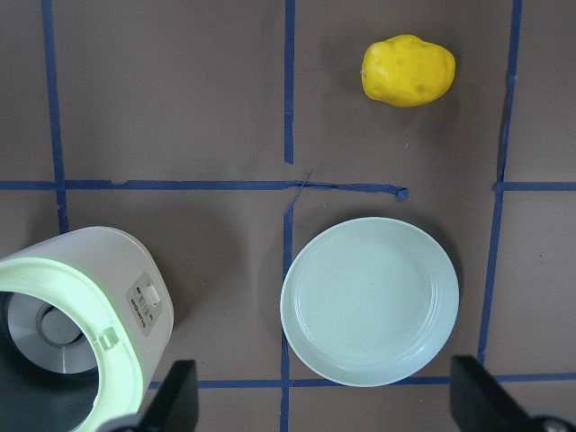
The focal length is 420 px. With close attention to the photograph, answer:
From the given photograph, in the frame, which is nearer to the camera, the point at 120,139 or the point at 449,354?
the point at 120,139

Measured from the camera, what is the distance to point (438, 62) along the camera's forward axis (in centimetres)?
38.9

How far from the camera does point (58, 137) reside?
0.436m

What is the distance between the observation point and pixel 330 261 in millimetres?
464

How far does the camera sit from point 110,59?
1.388 feet

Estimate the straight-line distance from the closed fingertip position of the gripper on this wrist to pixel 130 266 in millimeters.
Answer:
272

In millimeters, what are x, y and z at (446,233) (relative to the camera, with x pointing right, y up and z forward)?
(175, -23, 474)

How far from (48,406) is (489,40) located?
56.9 cm

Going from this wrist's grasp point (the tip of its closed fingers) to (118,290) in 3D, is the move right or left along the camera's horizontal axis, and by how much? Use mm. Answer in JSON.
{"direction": "left", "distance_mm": 151}

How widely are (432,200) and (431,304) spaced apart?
0.121 meters

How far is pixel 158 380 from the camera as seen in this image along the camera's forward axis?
49.3 cm

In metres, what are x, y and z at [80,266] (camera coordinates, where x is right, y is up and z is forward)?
(-0.159, -0.040, 0.310)

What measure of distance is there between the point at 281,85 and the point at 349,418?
0.405m

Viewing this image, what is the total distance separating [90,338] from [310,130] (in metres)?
0.284

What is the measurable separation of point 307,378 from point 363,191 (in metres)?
0.235

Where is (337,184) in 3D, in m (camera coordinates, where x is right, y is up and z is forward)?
(0.048, 0.032, 0.458)

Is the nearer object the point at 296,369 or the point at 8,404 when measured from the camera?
the point at 8,404

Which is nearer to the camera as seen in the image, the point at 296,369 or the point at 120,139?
the point at 120,139

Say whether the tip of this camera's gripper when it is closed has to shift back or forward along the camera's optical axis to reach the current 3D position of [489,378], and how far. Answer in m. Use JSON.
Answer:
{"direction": "back", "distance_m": 0.032}

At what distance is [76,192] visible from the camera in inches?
17.61

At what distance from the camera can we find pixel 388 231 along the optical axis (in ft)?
1.493

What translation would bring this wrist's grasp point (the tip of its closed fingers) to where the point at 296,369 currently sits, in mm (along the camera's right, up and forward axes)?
(-7, -127, 339)

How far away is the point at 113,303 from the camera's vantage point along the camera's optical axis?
0.315 m

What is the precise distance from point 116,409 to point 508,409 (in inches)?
12.31

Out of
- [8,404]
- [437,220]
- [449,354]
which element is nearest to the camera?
[8,404]

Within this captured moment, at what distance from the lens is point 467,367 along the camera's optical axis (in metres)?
0.135

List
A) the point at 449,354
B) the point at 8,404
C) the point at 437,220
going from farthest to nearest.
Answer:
the point at 449,354, the point at 437,220, the point at 8,404
